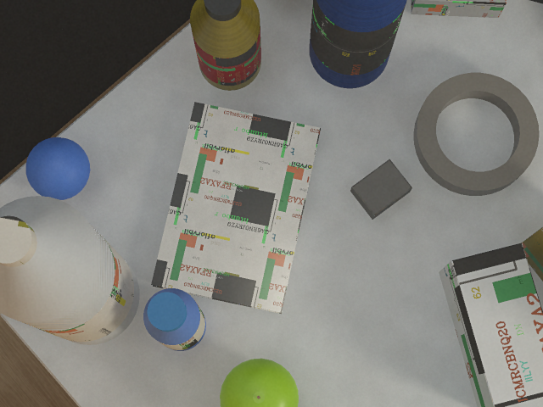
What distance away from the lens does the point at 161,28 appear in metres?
1.837

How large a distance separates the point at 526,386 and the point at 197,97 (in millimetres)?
394

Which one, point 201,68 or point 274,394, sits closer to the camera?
point 274,394

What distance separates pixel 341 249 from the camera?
0.986 meters

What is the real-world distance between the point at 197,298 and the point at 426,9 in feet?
1.127

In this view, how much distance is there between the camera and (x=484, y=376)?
89.1 cm

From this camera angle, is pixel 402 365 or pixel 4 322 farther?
pixel 4 322

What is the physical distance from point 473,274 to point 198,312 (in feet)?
0.757

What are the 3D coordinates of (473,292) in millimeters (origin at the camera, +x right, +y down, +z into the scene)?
(168, 75, 904)

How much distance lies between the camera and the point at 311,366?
96.5cm

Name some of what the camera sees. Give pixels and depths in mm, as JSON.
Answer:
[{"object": "book", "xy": [237, 208], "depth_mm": 981}, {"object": "bottle", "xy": [63, 273], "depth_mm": 720}]

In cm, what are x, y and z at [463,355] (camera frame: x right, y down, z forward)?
(17.0, 13.5, 96.1)

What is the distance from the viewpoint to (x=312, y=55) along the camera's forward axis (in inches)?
39.31

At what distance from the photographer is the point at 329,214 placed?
39.07 inches

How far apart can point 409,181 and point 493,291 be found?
0.474 ft

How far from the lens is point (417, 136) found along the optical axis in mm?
982

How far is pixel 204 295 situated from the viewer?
3.168 feet
